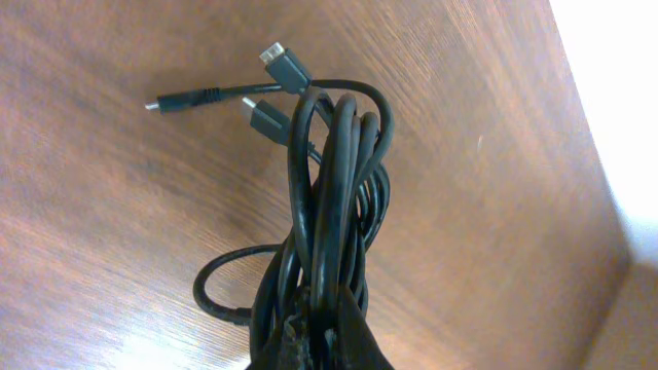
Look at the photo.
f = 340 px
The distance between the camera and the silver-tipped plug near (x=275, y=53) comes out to nine inches.
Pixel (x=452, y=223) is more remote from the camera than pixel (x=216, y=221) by six inches.
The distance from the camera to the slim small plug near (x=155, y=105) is eight inches.
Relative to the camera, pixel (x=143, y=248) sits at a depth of nine inches.
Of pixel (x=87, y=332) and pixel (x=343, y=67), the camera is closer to pixel (x=87, y=332).
